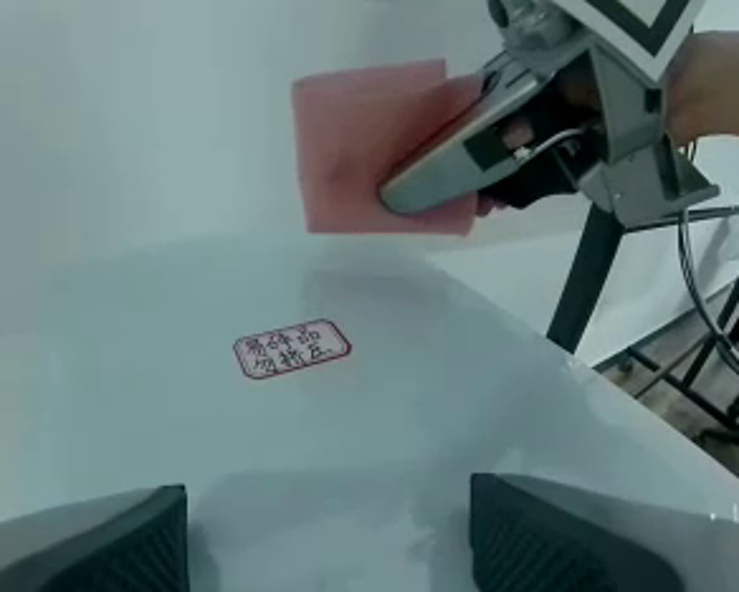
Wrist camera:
Q: What distance separates the surface at (24, 34) from the camera?
A: Roughly 253 mm
Q: which is nearer, the surface at (251, 175) or the surface at (593, 567)
A: The surface at (593, 567)
Q: Depth estimate for the surface at (411, 74), please.
A: Roughly 171 mm
